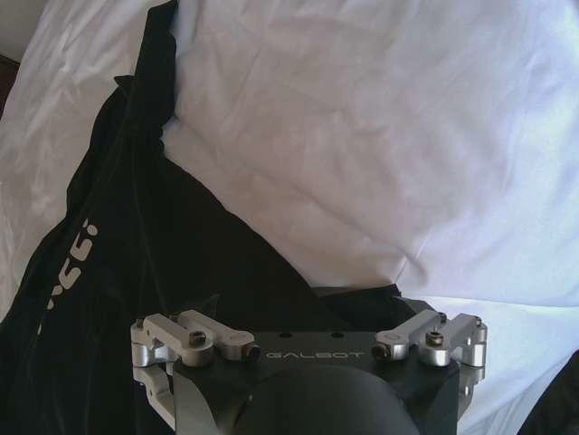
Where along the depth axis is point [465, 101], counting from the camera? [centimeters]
22.1 cm
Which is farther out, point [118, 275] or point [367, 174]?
point [118, 275]
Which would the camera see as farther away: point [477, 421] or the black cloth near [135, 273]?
the black cloth near [135, 273]
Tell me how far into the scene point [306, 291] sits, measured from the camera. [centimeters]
24.6 cm
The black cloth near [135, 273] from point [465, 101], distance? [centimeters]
33.6 cm
